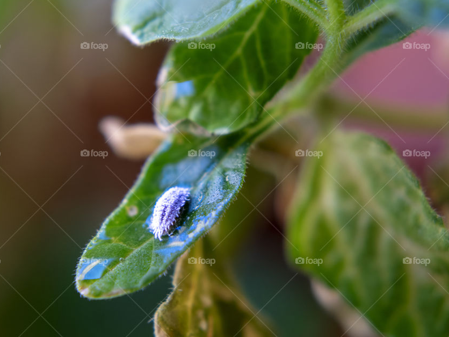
### Find the depth of the green leaf located at 131,220.
around 48 mm

